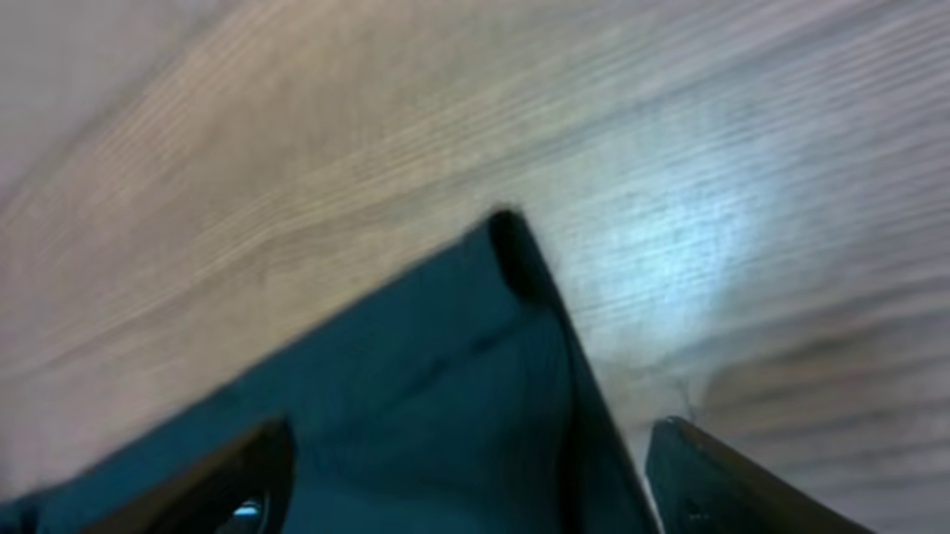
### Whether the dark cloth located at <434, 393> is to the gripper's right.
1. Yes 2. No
2.

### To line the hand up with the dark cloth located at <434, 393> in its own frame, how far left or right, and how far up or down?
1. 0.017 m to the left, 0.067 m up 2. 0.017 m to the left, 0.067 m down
2.

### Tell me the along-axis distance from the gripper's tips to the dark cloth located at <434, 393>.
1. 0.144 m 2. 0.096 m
2.

